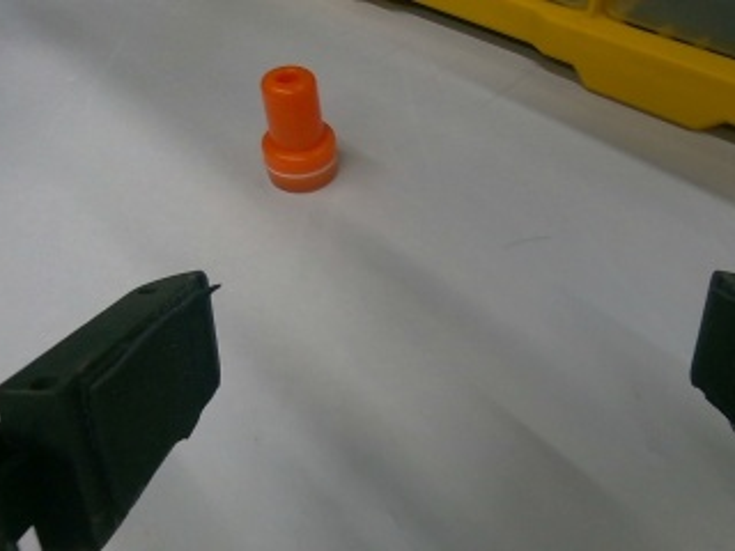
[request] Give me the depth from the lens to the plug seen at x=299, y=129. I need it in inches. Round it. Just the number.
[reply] 7
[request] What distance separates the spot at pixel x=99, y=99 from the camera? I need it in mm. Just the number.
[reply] 226
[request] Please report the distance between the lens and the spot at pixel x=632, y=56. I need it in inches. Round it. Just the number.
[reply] 7
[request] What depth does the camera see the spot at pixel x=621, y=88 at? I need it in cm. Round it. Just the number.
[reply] 20
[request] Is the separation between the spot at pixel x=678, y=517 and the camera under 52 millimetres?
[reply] no
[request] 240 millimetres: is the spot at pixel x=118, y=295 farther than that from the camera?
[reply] no
